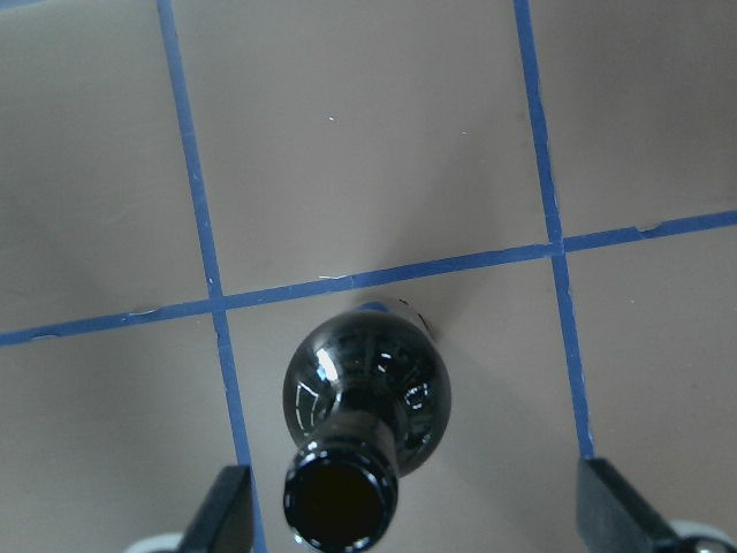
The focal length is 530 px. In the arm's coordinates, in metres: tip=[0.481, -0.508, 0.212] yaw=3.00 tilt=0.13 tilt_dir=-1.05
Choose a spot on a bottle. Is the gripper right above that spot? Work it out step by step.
Bottle: at (366, 386)
Where the gripper would land: (412, 433)
Offset right in the image: about -0.017 m
Offset up in the image: about 0.020 m
Image right, in the arm's axes = (cos(yaw), sin(yaw)) = (cos(3.00), sin(3.00)) = (-0.990, 0.141)
Image up, in the arm's axes = (-sin(yaw), cos(yaw)) = (-0.141, -0.990)
Move = offset right * image right + offset up * image up = -0.017 * (-0.990, 0.141) + 0.020 * (-0.141, -0.990) = (0.014, -0.022) m
Goal = tip + move = (0.481, -0.508) + (0.014, -0.022) = (0.495, -0.530) m
Distance to move = sqrt(0.014^2 + (-0.022)^2) = 0.026 m
Lined up (within 0.02 m)? 0.026 >= 0.02, so no
